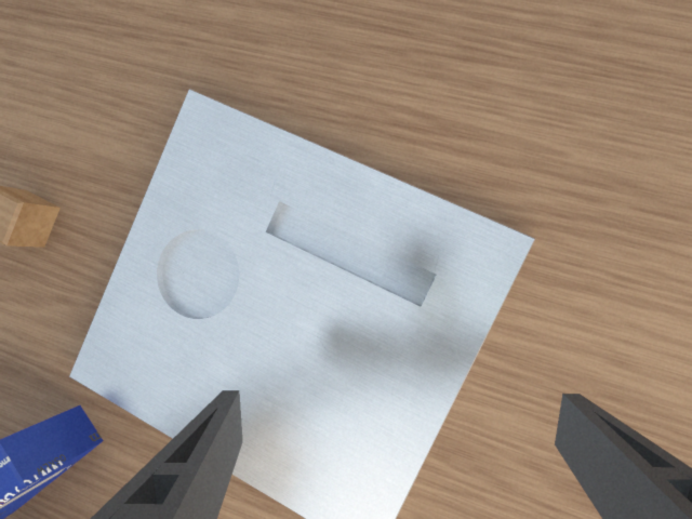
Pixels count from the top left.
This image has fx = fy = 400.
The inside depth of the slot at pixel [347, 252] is 0.7 centimetres.
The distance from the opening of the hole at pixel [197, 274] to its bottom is 0.4 centimetres.
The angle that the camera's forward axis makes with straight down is 10 deg.
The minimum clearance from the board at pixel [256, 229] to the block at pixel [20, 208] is 4.3 centimetres.
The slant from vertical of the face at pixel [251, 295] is 90 deg.
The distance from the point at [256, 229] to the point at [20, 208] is 10.3 centimetres.
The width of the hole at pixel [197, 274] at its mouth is 3.8 centimetres.
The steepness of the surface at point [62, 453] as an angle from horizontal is 90 deg.
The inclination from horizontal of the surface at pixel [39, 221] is 90 deg.
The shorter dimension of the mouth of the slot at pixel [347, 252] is 1.4 centimetres.
